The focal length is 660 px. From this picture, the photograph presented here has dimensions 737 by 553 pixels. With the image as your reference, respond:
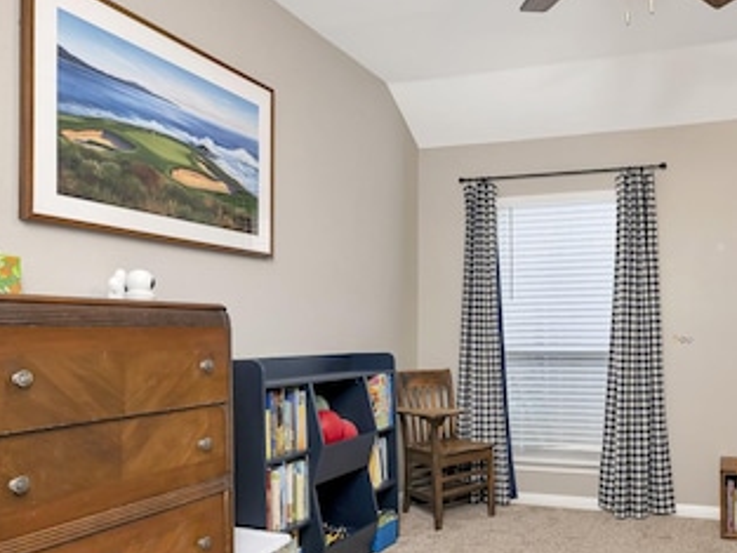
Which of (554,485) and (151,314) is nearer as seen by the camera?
(151,314)

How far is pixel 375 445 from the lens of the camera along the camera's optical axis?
3561mm

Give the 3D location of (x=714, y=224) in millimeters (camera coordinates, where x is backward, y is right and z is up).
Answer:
(-3909, 2164, 326)

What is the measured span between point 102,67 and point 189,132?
41 centimetres

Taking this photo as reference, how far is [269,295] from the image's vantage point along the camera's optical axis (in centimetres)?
329

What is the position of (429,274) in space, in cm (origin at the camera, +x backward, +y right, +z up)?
(-475, 46, 1)

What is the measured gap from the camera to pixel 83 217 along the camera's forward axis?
7.89 ft

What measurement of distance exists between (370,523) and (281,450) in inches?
29.6

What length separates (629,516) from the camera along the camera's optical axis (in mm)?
3772

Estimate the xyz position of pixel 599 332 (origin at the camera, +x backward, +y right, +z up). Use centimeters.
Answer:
(-422, 154, -38)

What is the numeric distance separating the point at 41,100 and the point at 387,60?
224cm

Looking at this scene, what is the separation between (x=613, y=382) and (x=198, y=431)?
2.76 metres

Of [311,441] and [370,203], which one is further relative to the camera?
[370,203]

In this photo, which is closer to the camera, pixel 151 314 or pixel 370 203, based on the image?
pixel 151 314

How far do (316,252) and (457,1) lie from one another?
1439 mm

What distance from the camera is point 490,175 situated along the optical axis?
4.61 metres

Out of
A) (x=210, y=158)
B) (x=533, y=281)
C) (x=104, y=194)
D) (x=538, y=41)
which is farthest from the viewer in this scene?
(x=533, y=281)

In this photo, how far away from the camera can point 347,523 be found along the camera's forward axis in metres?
3.38

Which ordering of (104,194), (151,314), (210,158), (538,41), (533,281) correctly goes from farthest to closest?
(533,281), (538,41), (210,158), (104,194), (151,314)

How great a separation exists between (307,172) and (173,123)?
37.6 inches

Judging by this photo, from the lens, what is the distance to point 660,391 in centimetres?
383

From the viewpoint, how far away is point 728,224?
3.87m

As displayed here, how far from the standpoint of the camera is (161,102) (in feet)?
8.92
